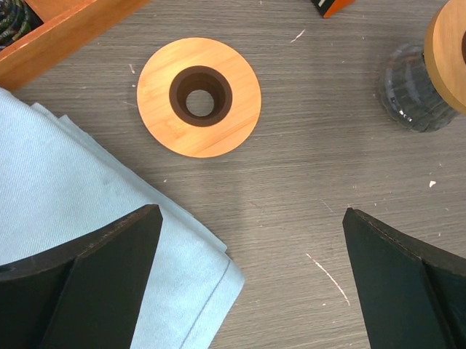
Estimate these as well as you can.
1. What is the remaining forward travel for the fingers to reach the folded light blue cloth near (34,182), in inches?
2.8
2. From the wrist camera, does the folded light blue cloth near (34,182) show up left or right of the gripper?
left
